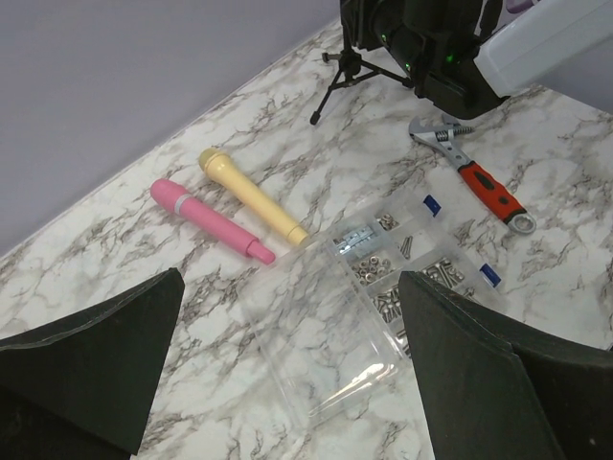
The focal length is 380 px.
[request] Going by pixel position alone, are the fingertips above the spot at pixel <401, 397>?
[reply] Yes.
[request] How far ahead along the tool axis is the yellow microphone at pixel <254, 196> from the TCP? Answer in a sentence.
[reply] The approach-axis offset between the TCP and the yellow microphone at pixel <254, 196> is 31.7 cm.
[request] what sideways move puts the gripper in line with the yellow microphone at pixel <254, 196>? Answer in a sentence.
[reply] The lateral offset of the yellow microphone at pixel <254, 196> from the gripper fingertips is 7.4 cm left.
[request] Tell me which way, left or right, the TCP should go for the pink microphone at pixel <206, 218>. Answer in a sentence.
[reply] Compared with the jaws, the pink microphone at pixel <206, 218> is off to the left.
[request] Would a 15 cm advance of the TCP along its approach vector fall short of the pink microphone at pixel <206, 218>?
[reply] Yes
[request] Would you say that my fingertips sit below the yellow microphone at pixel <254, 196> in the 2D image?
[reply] Yes.
